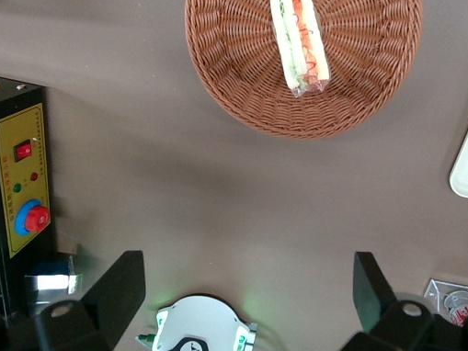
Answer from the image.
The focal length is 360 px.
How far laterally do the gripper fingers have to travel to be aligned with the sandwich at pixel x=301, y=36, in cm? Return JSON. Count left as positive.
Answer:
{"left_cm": -4.0}
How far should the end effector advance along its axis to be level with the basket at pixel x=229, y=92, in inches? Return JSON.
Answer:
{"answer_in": 13.9}
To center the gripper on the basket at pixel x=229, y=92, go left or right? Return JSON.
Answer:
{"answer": "left"}
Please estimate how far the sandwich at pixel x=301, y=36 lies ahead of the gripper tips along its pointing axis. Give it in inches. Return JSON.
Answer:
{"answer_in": 10.9}
